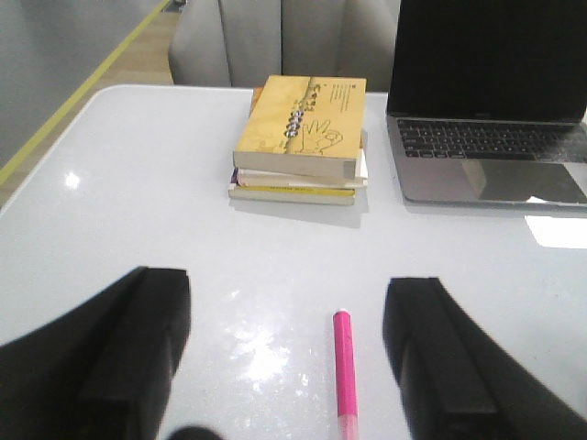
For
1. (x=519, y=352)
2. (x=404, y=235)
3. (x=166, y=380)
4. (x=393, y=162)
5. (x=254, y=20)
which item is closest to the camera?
(x=166, y=380)

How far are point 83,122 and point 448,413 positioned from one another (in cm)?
71.0

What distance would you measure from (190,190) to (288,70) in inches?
22.17

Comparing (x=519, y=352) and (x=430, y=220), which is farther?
(x=430, y=220)

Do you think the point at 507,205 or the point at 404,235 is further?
the point at 507,205

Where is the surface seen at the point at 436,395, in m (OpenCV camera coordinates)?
(0.023, 0.032, 0.073)

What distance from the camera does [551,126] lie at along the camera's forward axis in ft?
2.222

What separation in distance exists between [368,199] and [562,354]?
0.829 feet

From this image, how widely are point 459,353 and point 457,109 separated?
665mm

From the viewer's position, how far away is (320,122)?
56.4 cm

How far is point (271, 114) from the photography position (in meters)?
0.584

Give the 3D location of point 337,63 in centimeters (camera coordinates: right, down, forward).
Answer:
(9.7, -30.2, 100.3)

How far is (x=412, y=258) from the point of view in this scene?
1.576 feet

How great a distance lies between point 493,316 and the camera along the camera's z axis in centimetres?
42.6

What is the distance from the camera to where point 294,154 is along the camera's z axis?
0.512 meters

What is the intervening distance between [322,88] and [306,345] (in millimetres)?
371

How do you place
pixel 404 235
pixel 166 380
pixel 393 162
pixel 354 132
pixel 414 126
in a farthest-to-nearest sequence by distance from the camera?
pixel 414 126 > pixel 393 162 > pixel 354 132 > pixel 404 235 > pixel 166 380

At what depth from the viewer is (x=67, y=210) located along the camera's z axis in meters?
0.528

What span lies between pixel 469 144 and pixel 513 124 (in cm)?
10.0

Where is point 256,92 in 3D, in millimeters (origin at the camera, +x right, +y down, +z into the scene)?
(-61, -172, 718)

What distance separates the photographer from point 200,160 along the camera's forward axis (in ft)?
1.999

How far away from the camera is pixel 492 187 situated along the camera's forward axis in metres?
0.560

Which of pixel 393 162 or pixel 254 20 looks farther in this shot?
pixel 254 20
